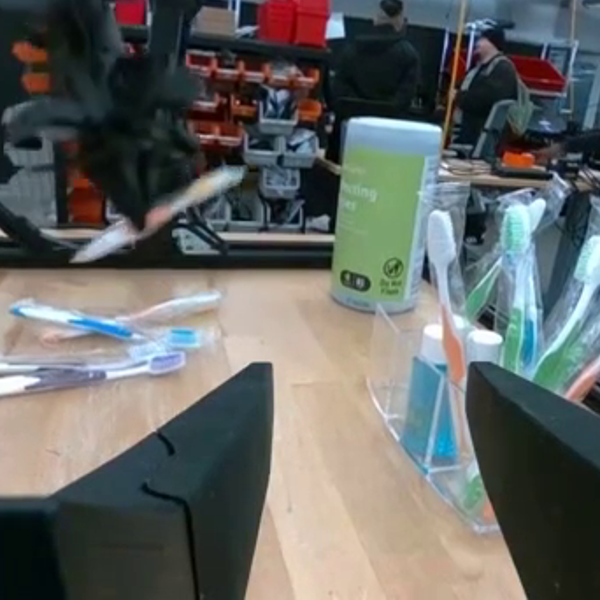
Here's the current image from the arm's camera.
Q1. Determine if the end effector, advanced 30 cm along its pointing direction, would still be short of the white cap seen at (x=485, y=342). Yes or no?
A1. No

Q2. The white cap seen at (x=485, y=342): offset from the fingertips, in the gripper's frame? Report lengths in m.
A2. 0.082 m to the right, 0.082 m down, 0.183 m forward

